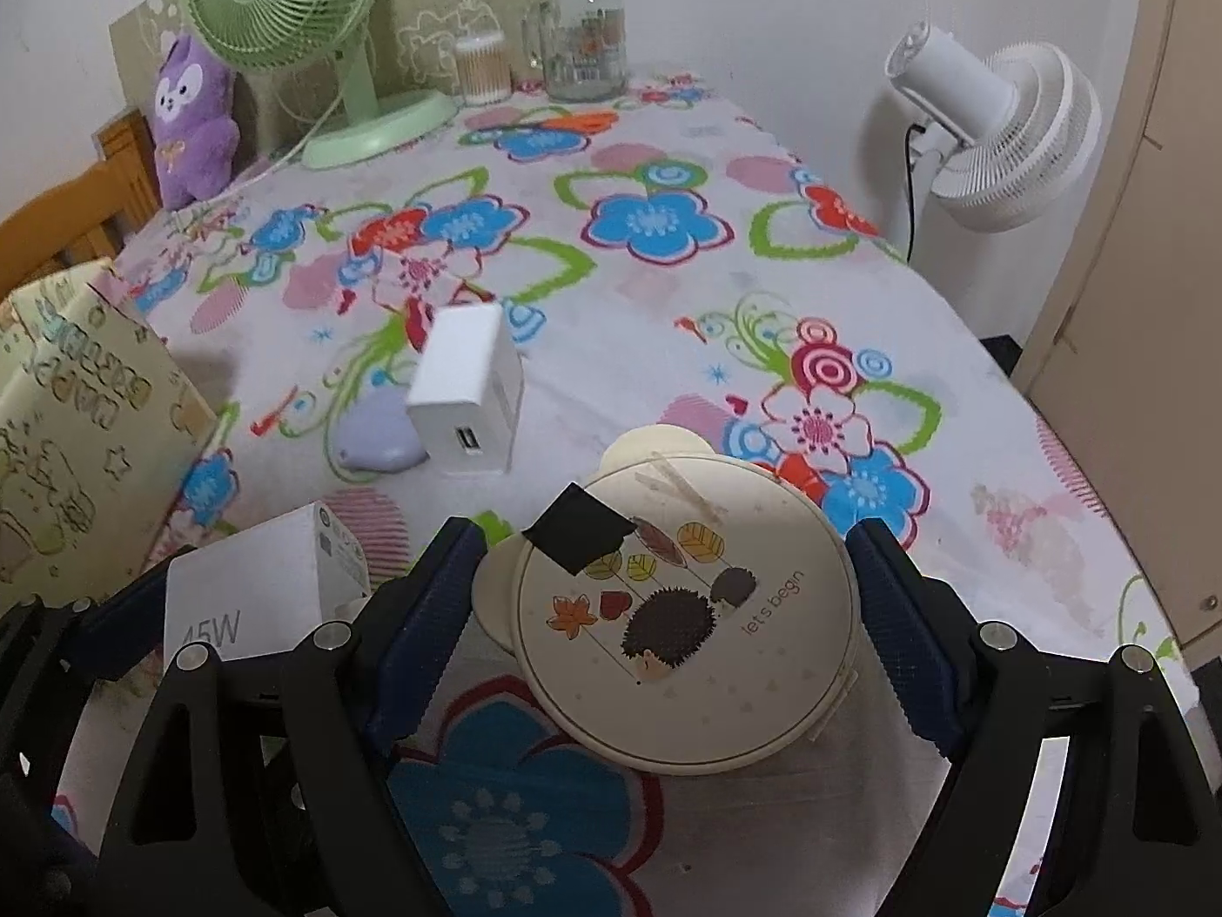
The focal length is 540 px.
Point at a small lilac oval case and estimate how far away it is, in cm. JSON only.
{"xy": [377, 438], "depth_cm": 17.1}
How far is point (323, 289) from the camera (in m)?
0.256
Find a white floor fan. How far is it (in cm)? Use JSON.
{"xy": [1010, 131], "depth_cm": 48.0}
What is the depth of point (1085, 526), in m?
0.147
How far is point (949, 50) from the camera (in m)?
0.461
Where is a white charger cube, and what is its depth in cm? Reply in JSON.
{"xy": [469, 379], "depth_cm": 15.4}
